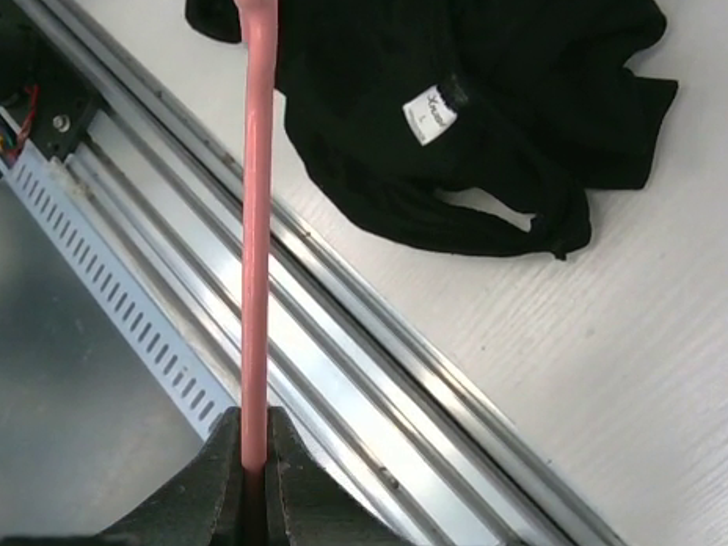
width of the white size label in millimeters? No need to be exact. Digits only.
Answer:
18
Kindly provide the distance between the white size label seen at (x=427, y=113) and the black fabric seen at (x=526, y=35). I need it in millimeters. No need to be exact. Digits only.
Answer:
51
